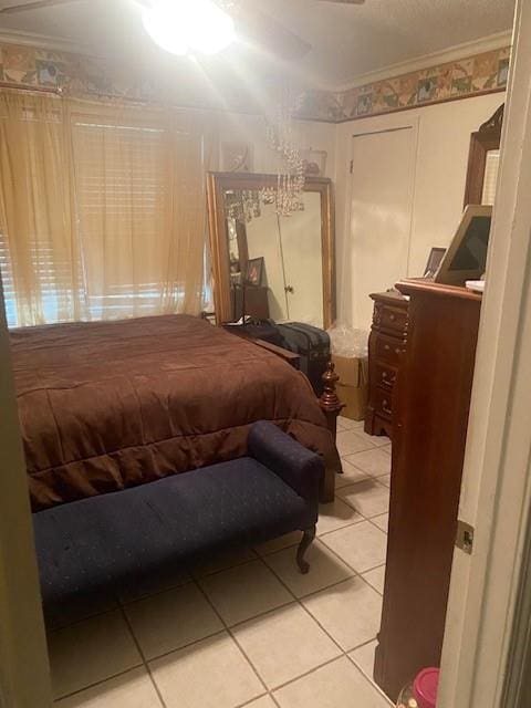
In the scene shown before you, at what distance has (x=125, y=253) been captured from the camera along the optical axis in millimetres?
3713

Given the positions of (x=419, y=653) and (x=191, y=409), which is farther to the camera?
(x=191, y=409)

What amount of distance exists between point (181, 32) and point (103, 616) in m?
2.23

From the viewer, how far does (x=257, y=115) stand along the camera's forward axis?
4047 millimetres

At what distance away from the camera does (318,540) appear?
2516 millimetres

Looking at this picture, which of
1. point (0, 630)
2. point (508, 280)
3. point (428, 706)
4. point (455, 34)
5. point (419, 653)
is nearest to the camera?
point (0, 630)

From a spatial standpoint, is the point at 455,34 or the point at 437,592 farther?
the point at 455,34

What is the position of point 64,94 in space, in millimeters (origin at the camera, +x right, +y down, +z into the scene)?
(-1282, -1656, 3312)

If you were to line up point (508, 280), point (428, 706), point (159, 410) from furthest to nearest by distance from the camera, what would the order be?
point (159, 410) > point (428, 706) > point (508, 280)

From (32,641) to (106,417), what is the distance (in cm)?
165

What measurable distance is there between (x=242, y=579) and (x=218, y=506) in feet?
1.42

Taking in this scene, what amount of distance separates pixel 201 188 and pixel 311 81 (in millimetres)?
1270

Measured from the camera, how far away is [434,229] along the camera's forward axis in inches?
145

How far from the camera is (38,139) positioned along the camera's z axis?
329cm

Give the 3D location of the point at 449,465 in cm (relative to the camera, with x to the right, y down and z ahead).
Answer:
(49, 30, 138)

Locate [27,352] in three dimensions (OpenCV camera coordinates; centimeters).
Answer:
(-130, -1, 284)

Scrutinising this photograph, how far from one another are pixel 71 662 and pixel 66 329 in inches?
81.1

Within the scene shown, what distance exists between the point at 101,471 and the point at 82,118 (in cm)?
246

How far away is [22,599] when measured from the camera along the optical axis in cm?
60

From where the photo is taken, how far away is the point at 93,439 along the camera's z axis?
2186 millimetres

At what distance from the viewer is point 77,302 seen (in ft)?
11.9

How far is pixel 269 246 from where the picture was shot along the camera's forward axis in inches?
163

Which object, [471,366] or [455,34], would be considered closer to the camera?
[471,366]
